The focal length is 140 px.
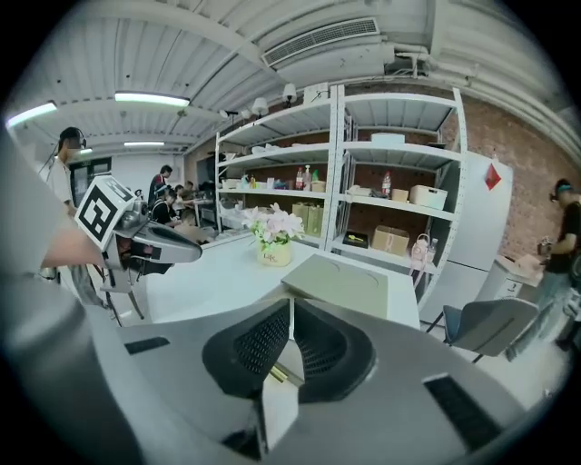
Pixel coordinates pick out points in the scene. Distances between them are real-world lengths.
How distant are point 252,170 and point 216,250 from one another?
226.0cm

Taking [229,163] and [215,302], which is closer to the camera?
[215,302]

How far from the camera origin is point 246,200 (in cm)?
270.3

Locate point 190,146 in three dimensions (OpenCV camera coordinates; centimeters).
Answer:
(-397.1, -341.2, 415.3)

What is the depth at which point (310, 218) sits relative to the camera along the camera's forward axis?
131.5cm

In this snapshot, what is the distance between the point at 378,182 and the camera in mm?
1385

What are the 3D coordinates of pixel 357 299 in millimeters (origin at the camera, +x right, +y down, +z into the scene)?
(140, 139, 258)

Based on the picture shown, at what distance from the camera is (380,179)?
1358 millimetres

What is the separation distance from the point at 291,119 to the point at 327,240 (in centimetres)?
138.2

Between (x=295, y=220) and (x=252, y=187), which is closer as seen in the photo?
(x=295, y=220)

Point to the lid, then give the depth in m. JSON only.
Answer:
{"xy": [341, 283], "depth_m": 0.309}

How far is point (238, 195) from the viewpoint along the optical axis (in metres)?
2.59

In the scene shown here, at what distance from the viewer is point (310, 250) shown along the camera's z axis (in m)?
0.60

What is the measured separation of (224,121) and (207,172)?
1441 millimetres

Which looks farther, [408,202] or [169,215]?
[169,215]

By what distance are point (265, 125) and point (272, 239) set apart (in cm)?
174.5

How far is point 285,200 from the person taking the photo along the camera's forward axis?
7.078ft

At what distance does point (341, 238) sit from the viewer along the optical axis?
1.33 meters
